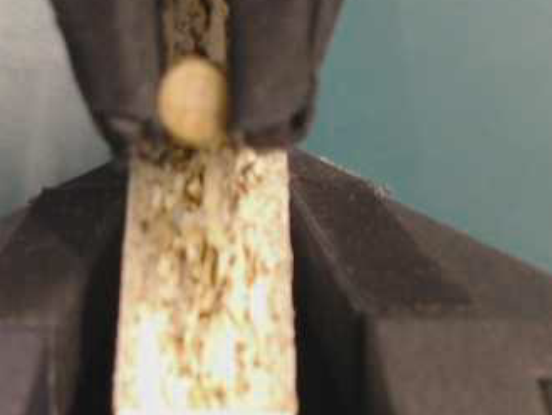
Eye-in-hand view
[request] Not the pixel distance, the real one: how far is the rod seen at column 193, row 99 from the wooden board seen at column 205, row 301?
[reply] Approx. 2.8 cm.
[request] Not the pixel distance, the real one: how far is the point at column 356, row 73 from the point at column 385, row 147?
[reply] Approx. 1.6 cm.
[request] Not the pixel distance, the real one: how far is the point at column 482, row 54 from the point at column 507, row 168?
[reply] Approx. 2.3 cm.
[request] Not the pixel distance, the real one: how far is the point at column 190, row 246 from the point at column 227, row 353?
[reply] Approx. 1.3 cm.
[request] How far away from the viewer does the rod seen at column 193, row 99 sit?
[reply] Approx. 9.4 cm.
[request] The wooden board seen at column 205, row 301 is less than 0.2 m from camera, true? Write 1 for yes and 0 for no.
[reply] 1
